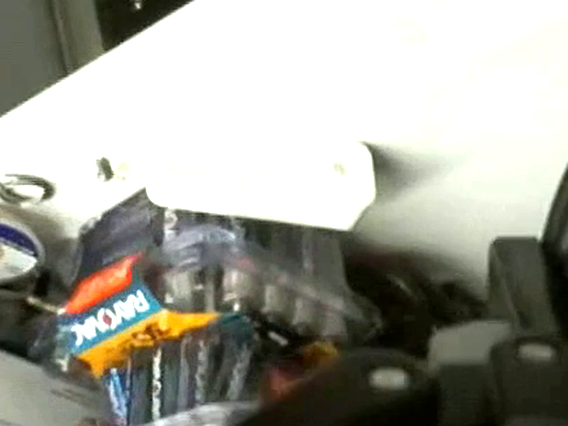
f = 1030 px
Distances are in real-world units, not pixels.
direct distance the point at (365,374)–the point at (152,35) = 22.0 cm.
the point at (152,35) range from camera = 32.0 cm.
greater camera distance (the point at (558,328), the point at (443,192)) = The point at (443,192).
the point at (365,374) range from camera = 11.8 cm.
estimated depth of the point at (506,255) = 15.8 cm.
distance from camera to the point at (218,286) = 33.9 cm.
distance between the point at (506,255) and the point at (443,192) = 22.1 cm.
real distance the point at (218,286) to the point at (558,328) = 21.3 cm.
